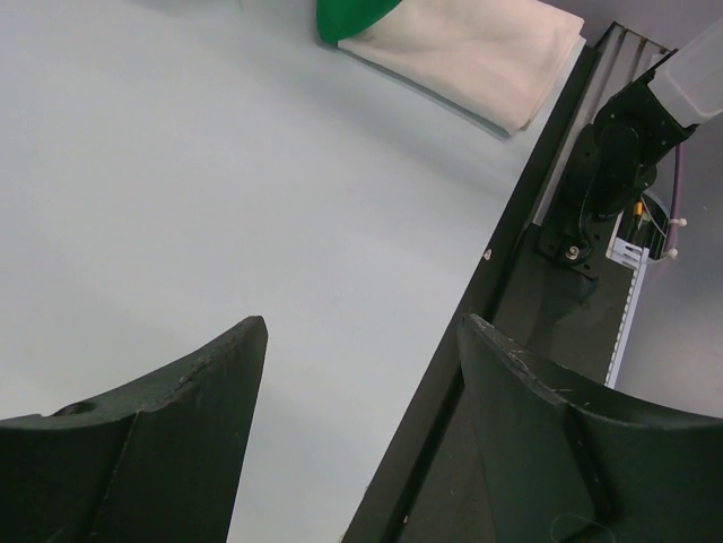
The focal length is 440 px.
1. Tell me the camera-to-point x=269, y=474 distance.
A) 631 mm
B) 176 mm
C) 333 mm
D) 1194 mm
C
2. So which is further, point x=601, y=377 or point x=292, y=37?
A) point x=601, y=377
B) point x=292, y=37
B
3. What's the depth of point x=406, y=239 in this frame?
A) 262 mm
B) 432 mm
B
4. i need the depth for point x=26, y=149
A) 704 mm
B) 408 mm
B
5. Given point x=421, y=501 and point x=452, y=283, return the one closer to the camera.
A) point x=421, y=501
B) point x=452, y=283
A
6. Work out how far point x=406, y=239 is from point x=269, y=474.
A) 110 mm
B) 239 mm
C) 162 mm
B
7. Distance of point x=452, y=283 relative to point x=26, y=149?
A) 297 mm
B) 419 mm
B
